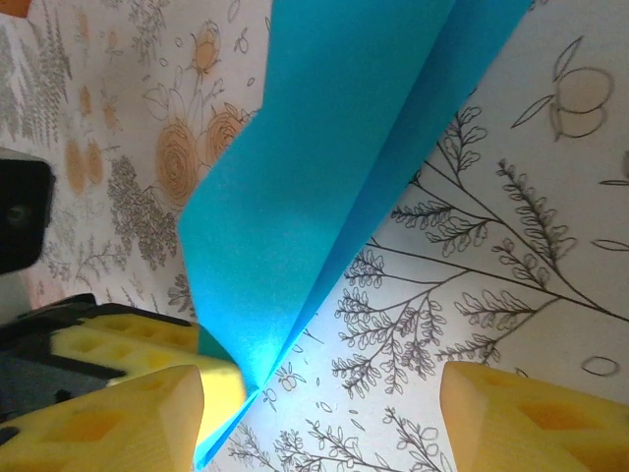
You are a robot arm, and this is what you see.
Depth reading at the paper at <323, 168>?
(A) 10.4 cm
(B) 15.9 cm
(A)
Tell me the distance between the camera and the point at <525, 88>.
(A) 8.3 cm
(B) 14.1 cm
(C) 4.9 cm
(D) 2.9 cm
(A)
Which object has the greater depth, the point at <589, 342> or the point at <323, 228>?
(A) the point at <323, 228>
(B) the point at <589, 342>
(A)
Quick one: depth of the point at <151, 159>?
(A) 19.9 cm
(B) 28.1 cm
(A)
